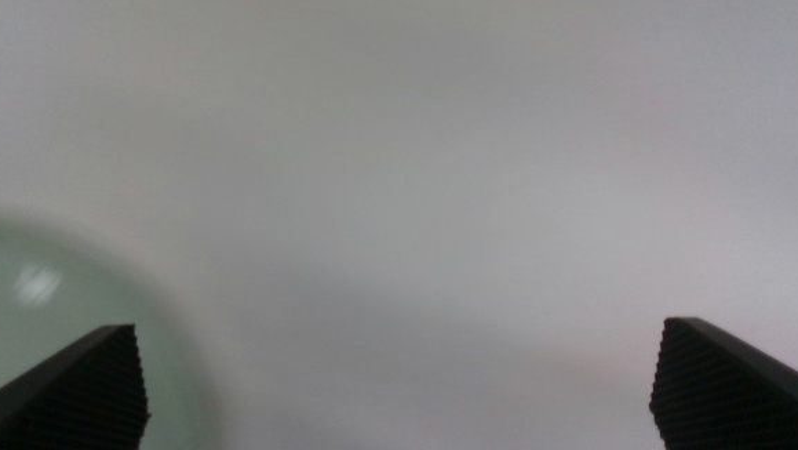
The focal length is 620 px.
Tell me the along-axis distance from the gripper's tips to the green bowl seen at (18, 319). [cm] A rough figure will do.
Something like 10 centimeters.
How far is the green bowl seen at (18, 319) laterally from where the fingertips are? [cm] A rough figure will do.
Roughly 14 centimeters to the left for the green bowl seen at (18, 319).
